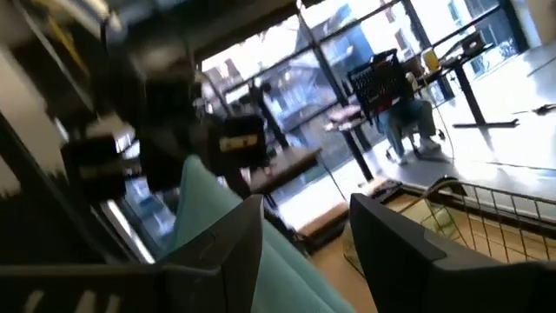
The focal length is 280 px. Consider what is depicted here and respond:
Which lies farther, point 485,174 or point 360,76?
point 360,76

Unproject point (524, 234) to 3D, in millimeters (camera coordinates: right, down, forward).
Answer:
(392, 125, 450)

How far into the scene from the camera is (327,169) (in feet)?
11.866

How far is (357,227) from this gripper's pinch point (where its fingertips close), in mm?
21

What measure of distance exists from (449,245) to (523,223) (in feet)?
1.804

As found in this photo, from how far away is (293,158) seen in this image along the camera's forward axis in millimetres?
1299

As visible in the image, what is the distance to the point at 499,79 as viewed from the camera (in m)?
3.557

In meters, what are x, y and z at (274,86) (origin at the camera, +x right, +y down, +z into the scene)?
(-0.098, -0.909, 3.613)

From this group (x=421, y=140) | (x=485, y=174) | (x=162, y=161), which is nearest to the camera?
(x=162, y=161)

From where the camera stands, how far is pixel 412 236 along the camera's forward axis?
0.070 metres

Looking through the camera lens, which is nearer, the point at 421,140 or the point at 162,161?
the point at 162,161

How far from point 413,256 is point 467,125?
3792mm

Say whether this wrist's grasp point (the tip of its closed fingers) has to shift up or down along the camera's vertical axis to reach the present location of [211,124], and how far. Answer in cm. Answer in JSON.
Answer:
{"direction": "up", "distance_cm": 5.0}

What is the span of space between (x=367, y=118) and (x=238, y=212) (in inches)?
117.05

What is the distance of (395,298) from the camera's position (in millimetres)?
72

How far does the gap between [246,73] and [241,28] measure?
558 mm

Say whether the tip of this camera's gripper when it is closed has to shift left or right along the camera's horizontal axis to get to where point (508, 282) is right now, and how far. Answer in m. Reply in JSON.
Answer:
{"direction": "right", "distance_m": 0.022}

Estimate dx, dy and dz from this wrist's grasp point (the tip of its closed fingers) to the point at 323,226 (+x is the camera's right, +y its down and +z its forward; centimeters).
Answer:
(10.8, 17.7, 68.5)

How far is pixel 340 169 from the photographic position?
11.323 feet

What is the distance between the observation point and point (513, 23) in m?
3.648

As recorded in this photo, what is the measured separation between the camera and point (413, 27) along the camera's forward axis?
359.6 centimetres

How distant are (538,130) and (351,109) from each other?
1688 millimetres

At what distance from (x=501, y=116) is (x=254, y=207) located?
3676 millimetres

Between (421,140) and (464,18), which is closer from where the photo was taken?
(421,140)

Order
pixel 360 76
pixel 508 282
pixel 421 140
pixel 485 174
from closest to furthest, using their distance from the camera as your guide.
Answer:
1. pixel 508 282
2. pixel 485 174
3. pixel 360 76
4. pixel 421 140

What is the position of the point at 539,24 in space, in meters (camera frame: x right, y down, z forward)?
(3.319, -1.704, 3.591)

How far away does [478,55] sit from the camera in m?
3.015
